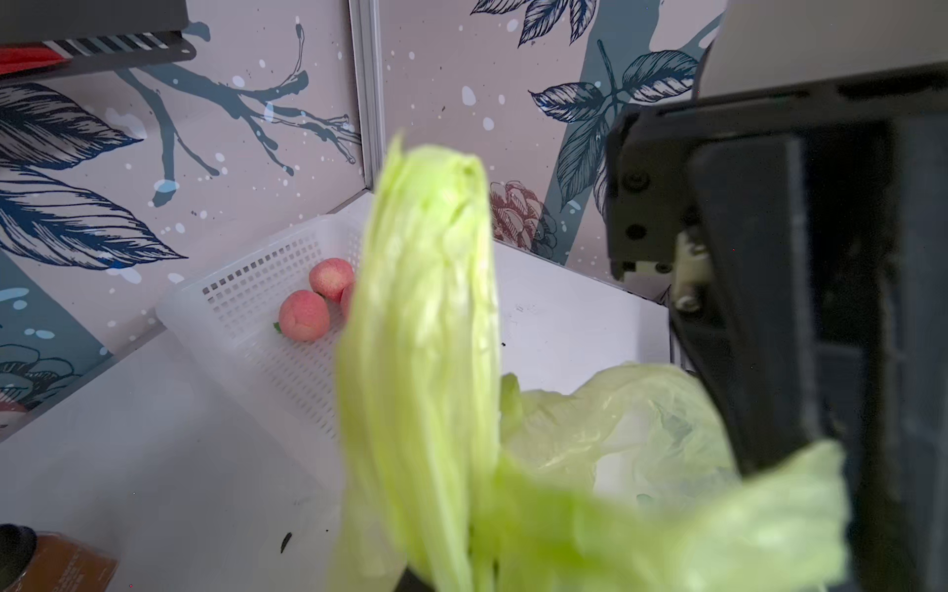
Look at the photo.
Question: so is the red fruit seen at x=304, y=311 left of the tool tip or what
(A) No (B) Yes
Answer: B

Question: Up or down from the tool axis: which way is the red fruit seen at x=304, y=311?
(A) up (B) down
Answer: B

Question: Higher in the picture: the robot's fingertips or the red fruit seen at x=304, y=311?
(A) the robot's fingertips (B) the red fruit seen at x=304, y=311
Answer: B

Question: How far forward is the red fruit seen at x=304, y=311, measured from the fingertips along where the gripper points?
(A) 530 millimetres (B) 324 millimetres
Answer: B

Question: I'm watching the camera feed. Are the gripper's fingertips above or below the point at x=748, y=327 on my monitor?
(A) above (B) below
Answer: B

